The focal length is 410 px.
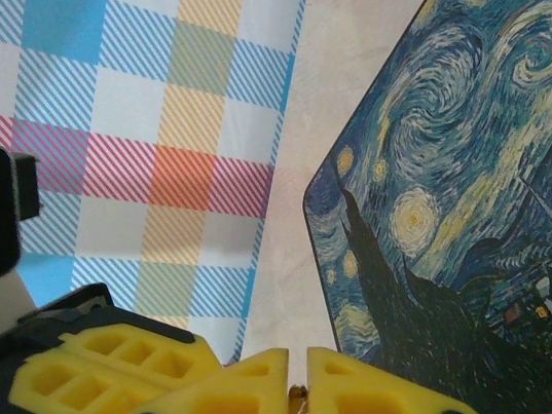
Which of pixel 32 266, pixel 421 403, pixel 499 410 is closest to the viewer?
pixel 421 403

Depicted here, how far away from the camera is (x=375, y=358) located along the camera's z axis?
0.20m

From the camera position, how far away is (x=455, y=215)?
0.535 ft

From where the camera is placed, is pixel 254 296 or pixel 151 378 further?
pixel 254 296

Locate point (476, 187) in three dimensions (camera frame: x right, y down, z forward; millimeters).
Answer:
(79, -8, 155)

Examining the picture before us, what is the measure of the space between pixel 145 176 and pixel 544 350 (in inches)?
21.61

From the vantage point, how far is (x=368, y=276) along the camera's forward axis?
0.693ft

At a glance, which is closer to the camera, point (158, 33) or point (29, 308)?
point (29, 308)

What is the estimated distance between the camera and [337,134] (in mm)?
434

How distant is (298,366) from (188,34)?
0.47 metres

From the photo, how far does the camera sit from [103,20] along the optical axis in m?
0.54

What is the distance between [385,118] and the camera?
21.7cm

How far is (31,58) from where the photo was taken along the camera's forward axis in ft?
1.70

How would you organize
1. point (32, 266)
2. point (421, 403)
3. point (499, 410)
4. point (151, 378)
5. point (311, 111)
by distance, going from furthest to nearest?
point (32, 266)
point (311, 111)
point (499, 410)
point (151, 378)
point (421, 403)

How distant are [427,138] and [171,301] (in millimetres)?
540

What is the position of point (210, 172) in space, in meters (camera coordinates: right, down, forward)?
(-0.099, -0.053, 0.621)

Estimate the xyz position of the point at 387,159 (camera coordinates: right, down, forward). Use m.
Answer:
(0.059, -0.025, 0.211)

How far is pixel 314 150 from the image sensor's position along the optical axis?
482mm

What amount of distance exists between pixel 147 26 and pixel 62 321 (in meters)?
0.52

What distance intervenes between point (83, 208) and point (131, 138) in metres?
0.12

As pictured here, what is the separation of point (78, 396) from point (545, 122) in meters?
0.16

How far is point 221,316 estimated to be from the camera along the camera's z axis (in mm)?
672
